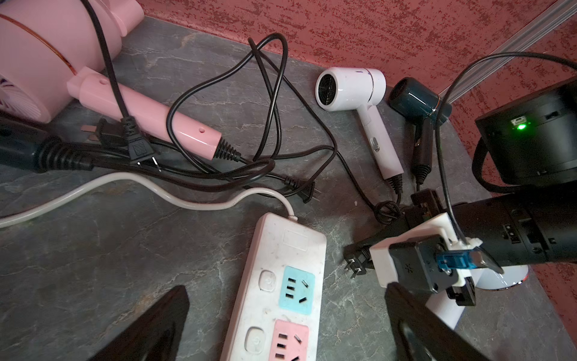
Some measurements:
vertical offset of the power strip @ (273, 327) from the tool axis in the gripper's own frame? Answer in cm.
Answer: down: 9.7 centimetres
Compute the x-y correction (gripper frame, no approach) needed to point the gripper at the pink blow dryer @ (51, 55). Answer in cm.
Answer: left: 19.2 centimetres and up: 9.8 centimetres
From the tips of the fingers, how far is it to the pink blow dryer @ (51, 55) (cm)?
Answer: 25.0 centimetres
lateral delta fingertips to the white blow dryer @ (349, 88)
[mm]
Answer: right: 103 millimetres
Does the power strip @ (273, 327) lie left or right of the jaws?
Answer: left
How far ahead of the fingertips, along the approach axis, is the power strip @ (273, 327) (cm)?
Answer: 3.9 centimetres
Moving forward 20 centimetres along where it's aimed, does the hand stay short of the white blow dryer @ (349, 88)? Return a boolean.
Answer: true
